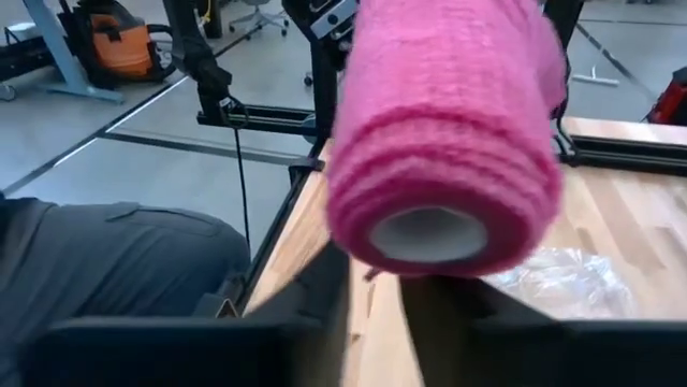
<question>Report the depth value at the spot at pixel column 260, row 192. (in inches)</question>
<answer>70.4 in</answer>
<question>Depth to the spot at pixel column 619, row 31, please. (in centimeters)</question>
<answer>363.5 cm</answer>
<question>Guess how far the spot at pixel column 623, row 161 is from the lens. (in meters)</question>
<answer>0.581 m</answer>
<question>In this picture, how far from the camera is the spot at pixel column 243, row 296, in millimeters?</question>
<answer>407 mm</answer>
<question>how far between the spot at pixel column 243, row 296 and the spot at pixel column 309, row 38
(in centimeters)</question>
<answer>30.9 cm</answer>
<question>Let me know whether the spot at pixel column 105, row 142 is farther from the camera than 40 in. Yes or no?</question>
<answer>yes</answer>
